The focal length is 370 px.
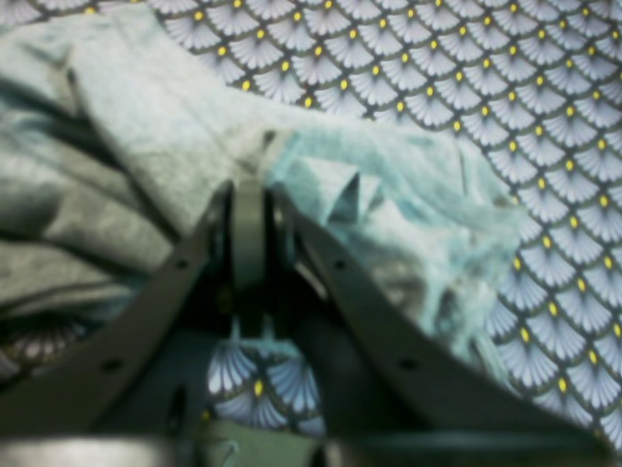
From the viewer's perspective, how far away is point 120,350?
57 millimetres

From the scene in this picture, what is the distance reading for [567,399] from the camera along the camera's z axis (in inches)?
8.12

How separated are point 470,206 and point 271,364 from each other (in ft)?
0.41

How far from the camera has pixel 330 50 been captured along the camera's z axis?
241mm

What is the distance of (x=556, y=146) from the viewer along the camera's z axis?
0.27m

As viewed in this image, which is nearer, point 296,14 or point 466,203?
point 466,203

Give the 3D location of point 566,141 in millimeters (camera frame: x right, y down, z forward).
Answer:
(167, -60, 270)

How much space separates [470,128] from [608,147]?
100 mm

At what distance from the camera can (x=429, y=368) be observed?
0.06 metres

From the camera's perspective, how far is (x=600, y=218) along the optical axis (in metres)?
0.26

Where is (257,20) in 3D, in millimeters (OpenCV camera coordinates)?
(-34, -134, 234)

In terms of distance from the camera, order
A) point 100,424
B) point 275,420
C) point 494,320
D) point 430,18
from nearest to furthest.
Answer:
point 100,424 < point 275,420 < point 494,320 < point 430,18

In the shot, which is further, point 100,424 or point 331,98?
point 331,98

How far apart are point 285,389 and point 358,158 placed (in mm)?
110

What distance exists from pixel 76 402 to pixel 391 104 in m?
0.23

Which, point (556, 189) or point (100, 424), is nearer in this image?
point (100, 424)

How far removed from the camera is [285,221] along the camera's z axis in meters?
0.10

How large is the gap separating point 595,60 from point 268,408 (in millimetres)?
335

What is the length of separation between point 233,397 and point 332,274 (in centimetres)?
11.0

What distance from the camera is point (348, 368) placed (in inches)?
2.76

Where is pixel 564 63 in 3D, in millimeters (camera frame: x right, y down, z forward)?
(181, -123, 294)

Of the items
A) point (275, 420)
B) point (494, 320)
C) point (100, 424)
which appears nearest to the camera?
point (100, 424)

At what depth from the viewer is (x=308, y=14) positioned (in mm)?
246
